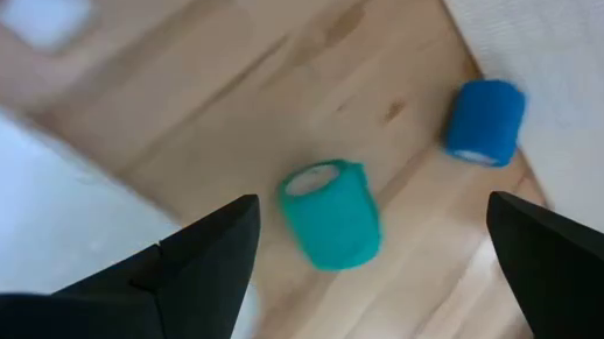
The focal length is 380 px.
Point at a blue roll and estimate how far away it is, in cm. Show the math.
Position in the image: (491, 101)
Opposite edges: (453, 113), (518, 129)
Apparent span = √((518 − 453)² + (129 − 113)²) = 67 px
Real span ≈ 4.6 cm
Depth = focal length × real span ÷ apparent span = 380 × 4.6 ÷ 67 = 26.1 cm
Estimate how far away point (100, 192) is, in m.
0.182
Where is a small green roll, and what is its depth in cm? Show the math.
Position in the image: (330, 209)
Opposite edges: (313, 164), (351, 267)
Apparent span = √((351 − 313)² + (267 − 164)²) = 110 px
Real span ≈ 6.3 cm
Depth = focal length × real span ÷ apparent span = 380 × 6.3 ÷ 110 = 21.8 cm
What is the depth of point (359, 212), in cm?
20.9
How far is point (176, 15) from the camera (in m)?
0.193
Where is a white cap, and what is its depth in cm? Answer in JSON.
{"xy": [42, 7], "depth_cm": 14.8}
